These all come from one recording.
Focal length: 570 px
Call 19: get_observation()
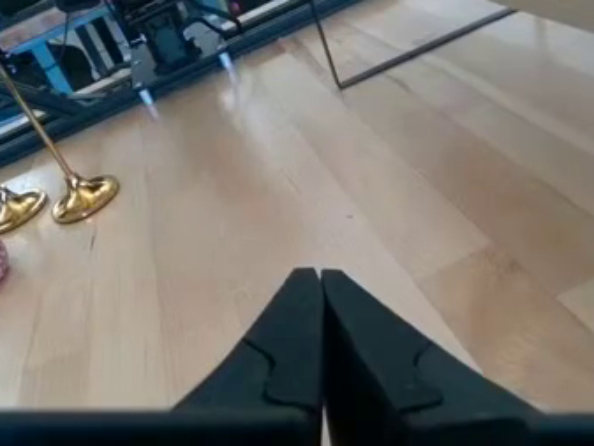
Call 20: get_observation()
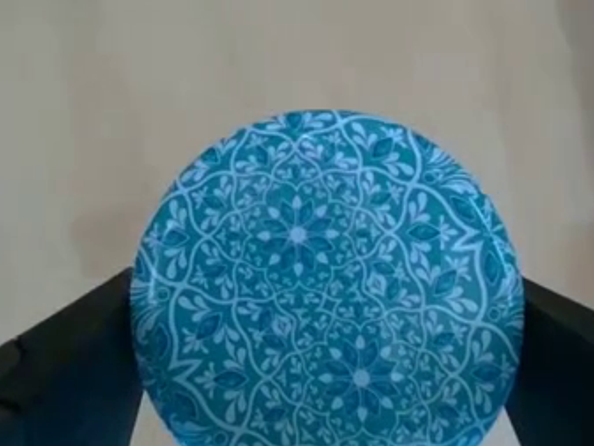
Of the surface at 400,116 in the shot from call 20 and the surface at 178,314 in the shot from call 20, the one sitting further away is the surface at 400,116 in the shot from call 20.
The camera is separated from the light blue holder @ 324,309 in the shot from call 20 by 8.4 centimeters.
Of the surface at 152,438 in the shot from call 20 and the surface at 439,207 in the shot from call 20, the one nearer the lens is the surface at 439,207 in the shot from call 20.
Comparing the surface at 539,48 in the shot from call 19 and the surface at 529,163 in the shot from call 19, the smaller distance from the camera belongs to the surface at 529,163 in the shot from call 19.
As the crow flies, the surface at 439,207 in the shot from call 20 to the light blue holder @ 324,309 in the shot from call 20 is 2.3 centimeters.
